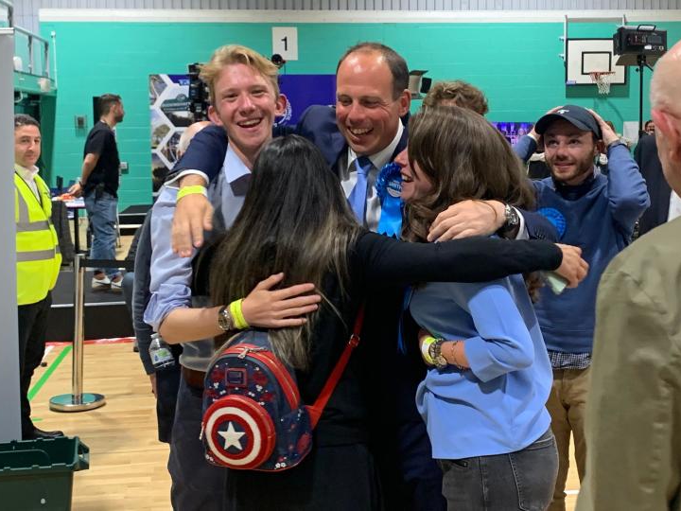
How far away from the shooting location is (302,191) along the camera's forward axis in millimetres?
1869

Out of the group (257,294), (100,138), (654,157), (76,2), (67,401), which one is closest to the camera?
(257,294)

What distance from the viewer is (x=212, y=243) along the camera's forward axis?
2.11 meters

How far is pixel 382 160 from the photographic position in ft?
7.82

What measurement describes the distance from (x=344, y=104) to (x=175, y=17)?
1192cm

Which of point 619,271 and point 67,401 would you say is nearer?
point 619,271

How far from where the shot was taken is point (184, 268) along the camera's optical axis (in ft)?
6.85

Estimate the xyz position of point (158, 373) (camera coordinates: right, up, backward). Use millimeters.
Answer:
(-571, -370, -2735)

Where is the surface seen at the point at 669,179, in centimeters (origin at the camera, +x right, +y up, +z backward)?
(47, 11, -122)

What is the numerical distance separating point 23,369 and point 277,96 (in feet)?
10.5

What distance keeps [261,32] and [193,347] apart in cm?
1212

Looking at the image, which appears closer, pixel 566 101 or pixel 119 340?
pixel 119 340

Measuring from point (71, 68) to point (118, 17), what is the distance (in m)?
1.07

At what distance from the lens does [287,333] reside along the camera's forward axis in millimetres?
1820

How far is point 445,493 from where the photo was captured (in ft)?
6.07

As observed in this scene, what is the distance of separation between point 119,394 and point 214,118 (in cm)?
406

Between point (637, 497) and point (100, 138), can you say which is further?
point (100, 138)

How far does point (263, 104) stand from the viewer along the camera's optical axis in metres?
2.33

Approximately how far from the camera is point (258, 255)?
1.88m

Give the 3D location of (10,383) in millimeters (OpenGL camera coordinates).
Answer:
(-1316, -513, -3510)

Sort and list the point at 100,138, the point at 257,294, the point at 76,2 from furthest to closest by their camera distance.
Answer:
1. the point at 76,2
2. the point at 100,138
3. the point at 257,294

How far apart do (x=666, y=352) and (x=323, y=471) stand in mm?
984

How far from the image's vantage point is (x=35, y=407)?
5.87 meters
